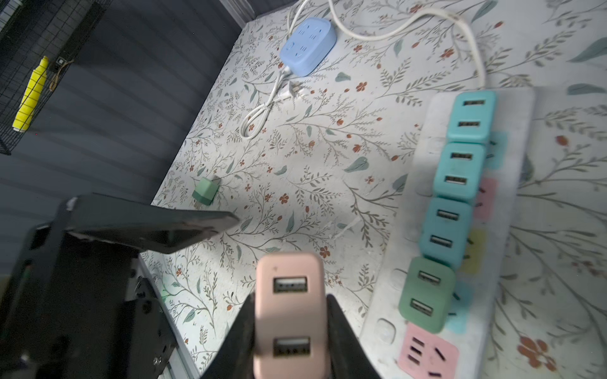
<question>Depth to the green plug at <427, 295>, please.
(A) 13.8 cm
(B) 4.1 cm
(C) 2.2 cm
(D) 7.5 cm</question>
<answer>(A) 13.8 cm</answer>
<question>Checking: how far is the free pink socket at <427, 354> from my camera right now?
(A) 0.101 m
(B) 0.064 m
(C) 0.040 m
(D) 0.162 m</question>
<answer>(D) 0.162 m</answer>
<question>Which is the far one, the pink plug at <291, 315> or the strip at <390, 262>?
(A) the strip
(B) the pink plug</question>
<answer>(A) the strip</answer>
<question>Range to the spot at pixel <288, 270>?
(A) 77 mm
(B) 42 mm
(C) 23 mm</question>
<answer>(A) 77 mm</answer>
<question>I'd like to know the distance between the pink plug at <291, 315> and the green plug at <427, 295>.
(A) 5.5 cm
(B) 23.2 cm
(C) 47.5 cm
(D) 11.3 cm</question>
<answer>(D) 11.3 cm</answer>
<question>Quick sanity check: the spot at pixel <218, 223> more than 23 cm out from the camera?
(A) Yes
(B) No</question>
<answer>(B) No</answer>
